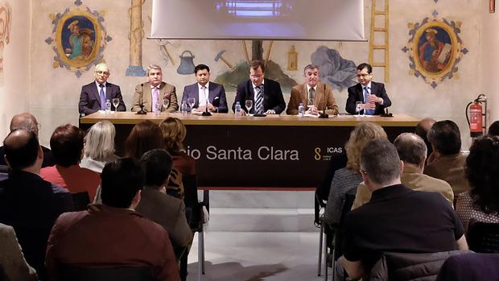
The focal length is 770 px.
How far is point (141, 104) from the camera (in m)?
9.195
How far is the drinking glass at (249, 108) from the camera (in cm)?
777.5
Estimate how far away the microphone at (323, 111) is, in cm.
762.3
